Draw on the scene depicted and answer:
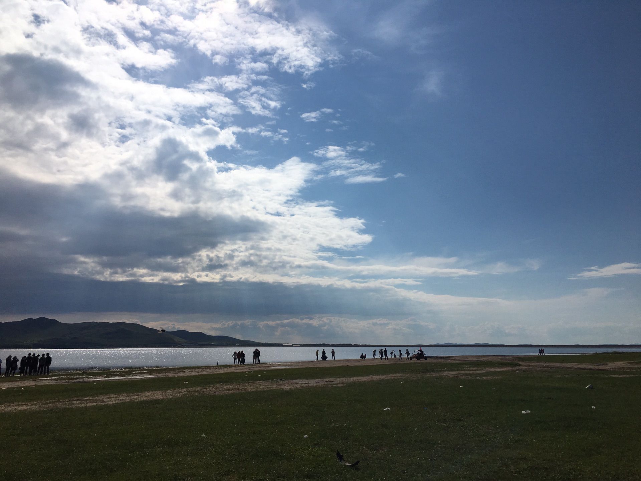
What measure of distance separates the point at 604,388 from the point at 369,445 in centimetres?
2108

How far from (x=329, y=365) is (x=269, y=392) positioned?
32.7 m

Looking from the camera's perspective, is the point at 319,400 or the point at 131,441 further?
the point at 319,400

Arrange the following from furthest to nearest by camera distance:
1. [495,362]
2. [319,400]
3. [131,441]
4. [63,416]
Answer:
[495,362] > [319,400] > [63,416] > [131,441]

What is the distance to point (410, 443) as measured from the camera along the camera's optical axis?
15883mm

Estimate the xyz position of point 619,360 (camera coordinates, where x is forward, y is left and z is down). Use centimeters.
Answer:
(6097, -4375, 1756)

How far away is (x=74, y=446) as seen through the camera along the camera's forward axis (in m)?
15.8

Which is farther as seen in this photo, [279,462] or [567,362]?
[567,362]

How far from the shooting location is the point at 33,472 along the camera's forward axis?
13.1m

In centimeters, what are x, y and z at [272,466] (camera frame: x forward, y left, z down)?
(1368, 157, 743)

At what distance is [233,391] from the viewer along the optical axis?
101 feet

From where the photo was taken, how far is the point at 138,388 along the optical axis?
33.1 metres

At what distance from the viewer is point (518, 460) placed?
13.9m

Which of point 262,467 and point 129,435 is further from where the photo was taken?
point 129,435

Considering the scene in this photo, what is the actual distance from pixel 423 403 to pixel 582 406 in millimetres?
8130

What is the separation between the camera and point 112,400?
26.8 metres

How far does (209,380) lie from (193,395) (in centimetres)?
1089

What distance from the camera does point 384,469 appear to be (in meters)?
13.3

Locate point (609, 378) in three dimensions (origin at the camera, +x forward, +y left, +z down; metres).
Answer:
(34.31, -23.82, 11.37)

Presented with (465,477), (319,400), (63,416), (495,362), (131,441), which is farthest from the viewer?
(495,362)

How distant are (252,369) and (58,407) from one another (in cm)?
3318

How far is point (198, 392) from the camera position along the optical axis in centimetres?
3011

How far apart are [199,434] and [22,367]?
48312mm
